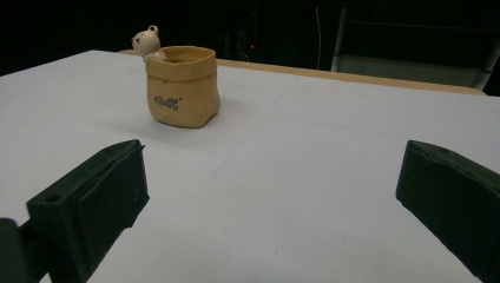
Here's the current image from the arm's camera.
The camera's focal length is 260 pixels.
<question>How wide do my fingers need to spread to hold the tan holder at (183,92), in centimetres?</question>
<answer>8cm or so.</answer>
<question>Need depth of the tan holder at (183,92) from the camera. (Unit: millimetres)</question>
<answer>About 271mm.</answer>
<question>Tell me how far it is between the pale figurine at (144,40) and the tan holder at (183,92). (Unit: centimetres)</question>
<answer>Straight line: 6cm.</answer>
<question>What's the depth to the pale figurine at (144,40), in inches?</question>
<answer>10in, roughly.</answer>
